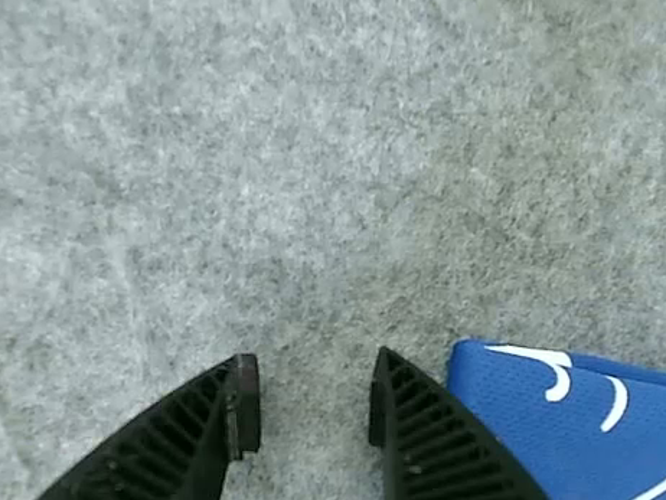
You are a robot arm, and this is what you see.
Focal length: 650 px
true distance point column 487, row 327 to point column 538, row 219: 1 inch
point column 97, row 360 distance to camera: 5 inches
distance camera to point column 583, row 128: 6 inches
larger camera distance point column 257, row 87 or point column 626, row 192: point column 626, row 192
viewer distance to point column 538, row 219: 6 inches
